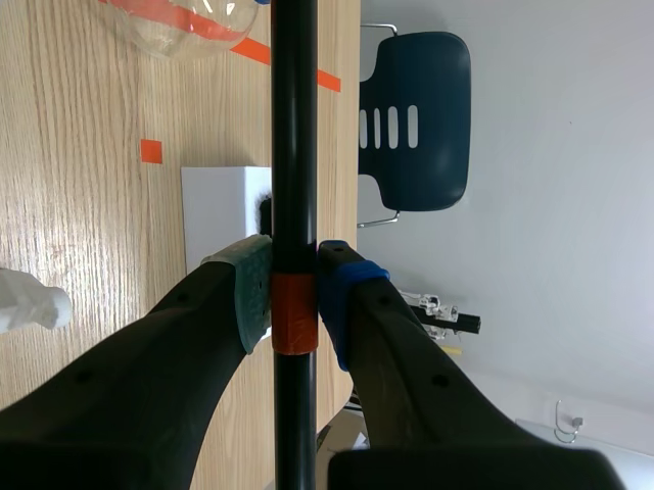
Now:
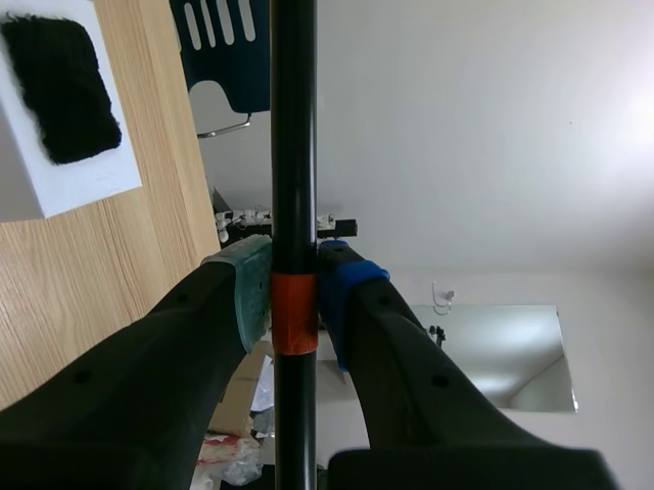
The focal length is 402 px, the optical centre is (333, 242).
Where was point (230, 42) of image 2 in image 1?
[393, 146]
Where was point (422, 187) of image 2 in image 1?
[561, 298]
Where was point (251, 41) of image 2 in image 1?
[413, 148]
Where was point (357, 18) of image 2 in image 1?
[517, 131]
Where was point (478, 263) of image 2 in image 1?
[620, 395]
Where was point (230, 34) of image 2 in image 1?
[395, 139]
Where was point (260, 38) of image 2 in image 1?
[420, 145]
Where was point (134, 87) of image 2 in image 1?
[318, 207]
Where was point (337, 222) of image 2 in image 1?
[460, 315]
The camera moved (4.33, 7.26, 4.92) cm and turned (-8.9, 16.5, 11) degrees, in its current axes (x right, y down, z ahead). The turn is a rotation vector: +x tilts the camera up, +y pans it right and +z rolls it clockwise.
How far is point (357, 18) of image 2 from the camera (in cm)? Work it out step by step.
Same point in image 1: (517, 131)
Lens distortion: small
With the camera's turn undone = (517, 131) rotated by (8.9, -16.5, -11) degrees = (368, 50)
Disparity in y = 50 - 18 = 32 px
Pixels from centre = 50 - 242 = -192 px
Depth = (focal length · move down - pixels from centre · move ahead) / disparity = (402 · 7.26 - (-192) · 4.92) / 32 = (2918.52 - (-944.64)) / 32 = 3863.16 / 32 = 120.7 cm
